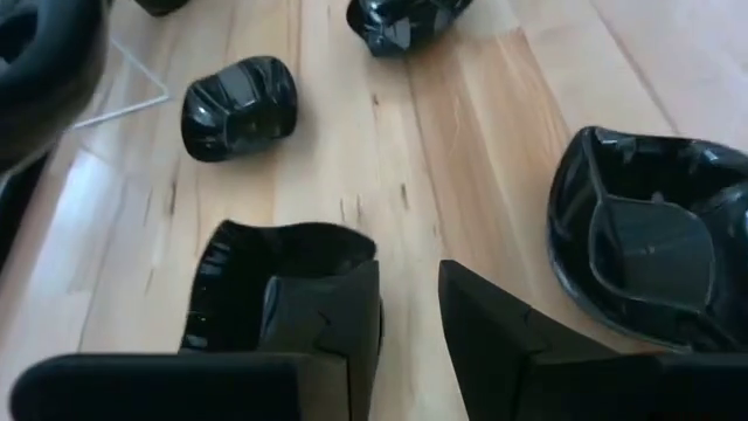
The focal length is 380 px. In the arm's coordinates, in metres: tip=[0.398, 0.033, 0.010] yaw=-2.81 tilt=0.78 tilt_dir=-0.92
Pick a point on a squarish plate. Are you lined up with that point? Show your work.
Squarish plate: at (253, 281)
Where the gripper would land if lowered vertically: (447, 312)
Offset right in the image ≈ -0.087 m
Offset up in the image ≈ 0.014 m
Image right, in the arm's axes = (cos(yaw), sin(yaw)) = (cos(-2.81), sin(-2.81)) = (-0.946, -0.326)
Image up, in the arm's axes = (-sin(yaw), cos(yaw)) = (0.326, -0.946)
Move = offset right · image right + offset up · image up = -0.087 · (-0.946, -0.326) + 0.014 · (0.326, -0.946) = (0.087, 0.015) m
New position = tip + move = (0.398, 0.033) + (0.087, 0.015) = (0.485, 0.048) m
Distance to move = √(0.087² + 0.015²) = 0.088 m
Lined up (within 0.02 m)? 0.088 ≥ 0.02, so no
